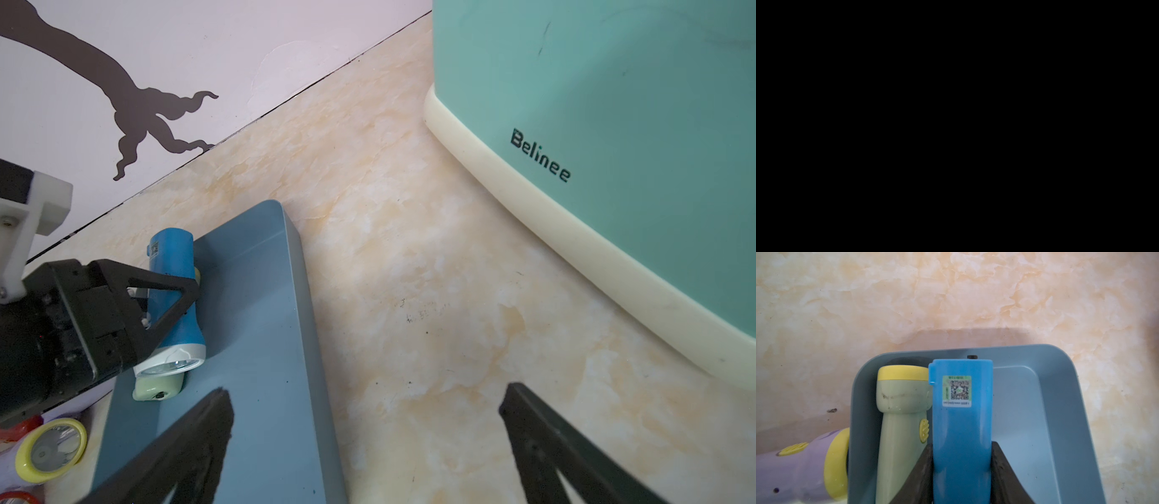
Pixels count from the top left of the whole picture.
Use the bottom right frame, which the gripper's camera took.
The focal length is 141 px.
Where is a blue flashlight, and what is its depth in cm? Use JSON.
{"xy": [962, 426], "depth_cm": 6.8}
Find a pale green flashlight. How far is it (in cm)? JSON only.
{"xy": [900, 437], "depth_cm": 9.7}
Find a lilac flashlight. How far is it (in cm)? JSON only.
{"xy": [799, 470], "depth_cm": 8.9}
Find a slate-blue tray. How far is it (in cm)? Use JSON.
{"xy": [1061, 426], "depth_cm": 13.9}
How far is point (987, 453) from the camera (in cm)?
6.9
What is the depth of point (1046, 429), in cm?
14.5
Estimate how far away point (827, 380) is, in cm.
13.3
